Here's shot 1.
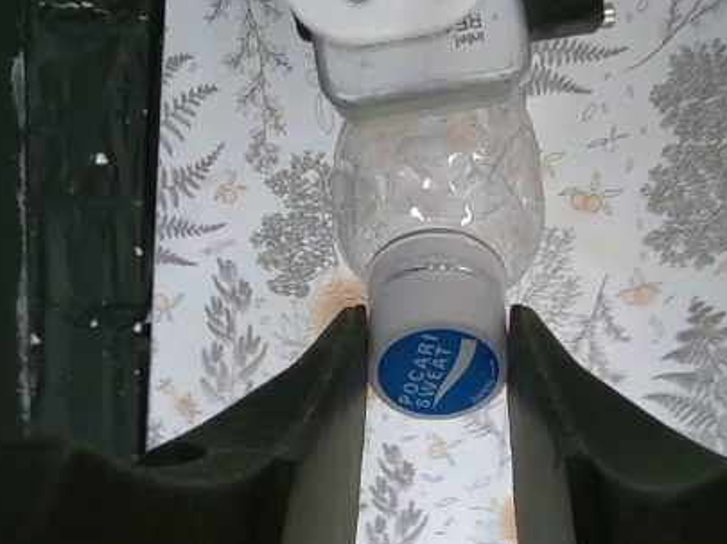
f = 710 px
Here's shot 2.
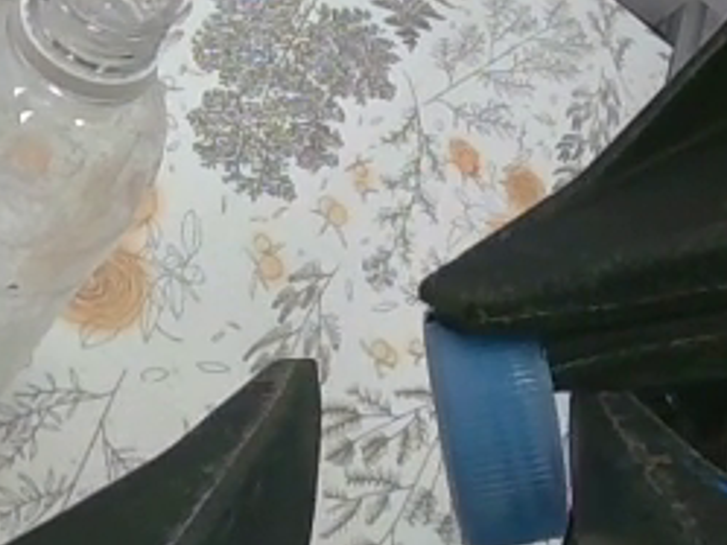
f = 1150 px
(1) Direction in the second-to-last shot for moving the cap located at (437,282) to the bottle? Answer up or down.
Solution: Up
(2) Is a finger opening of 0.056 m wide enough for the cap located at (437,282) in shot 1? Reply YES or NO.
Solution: YES
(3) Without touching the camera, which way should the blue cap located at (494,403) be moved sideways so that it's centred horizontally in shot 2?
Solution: Left
